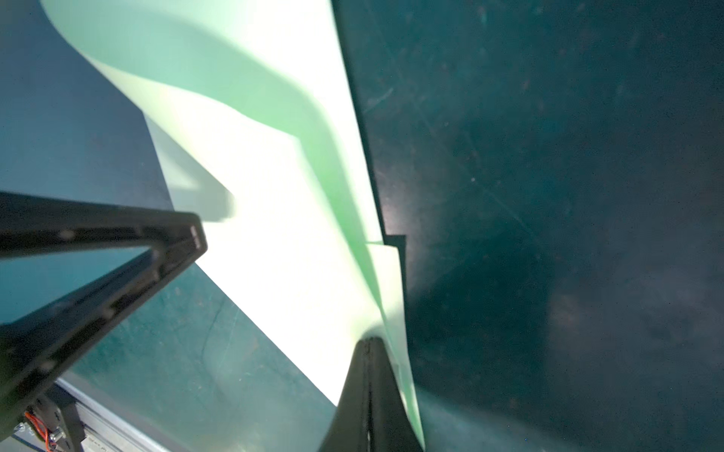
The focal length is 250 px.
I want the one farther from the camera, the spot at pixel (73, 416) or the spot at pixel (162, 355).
spot at pixel (73, 416)
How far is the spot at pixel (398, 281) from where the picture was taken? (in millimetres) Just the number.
85
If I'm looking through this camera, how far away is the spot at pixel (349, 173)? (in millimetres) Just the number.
81
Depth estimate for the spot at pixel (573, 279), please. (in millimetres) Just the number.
68
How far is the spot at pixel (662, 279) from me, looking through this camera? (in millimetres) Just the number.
61
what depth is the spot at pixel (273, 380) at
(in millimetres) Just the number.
123
